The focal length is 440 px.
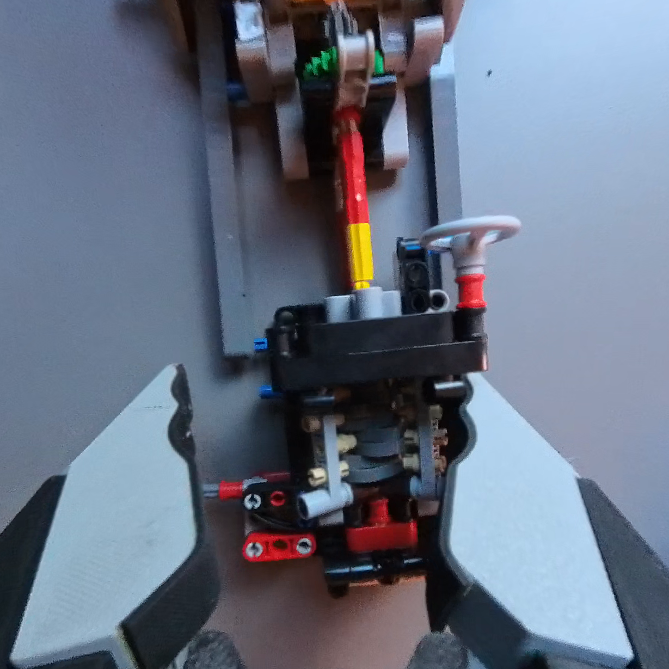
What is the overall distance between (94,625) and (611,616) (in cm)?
7.4

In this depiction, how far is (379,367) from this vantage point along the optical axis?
11.0 cm

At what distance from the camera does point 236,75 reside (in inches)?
6.13

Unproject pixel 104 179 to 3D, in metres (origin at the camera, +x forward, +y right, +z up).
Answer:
(0.157, -0.077, 0.049)

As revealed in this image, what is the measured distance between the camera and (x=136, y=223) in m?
0.157

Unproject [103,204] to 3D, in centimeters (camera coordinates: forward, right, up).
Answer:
(15.6, -7.8, 4.1)

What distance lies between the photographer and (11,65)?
0.156 m

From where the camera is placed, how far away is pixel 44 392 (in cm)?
15.4

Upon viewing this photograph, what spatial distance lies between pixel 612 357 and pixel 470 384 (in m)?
0.078

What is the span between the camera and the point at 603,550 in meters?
0.070

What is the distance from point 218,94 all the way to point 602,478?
0.617 ft

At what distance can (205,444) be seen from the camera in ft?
0.512

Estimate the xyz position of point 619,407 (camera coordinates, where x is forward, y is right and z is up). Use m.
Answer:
(0.163, 0.106, -0.029)

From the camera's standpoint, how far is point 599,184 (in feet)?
0.535

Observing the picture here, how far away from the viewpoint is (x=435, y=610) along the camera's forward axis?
71 mm
